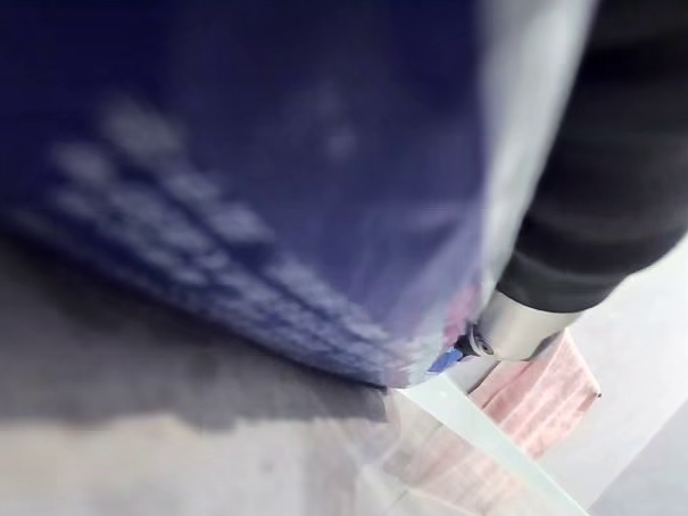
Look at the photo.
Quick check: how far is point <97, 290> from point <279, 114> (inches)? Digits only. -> 1.7
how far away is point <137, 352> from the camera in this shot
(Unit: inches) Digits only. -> 3.3
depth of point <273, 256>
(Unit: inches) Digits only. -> 3.4
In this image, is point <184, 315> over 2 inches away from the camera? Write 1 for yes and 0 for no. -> 1
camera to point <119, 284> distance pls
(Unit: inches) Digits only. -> 2.5
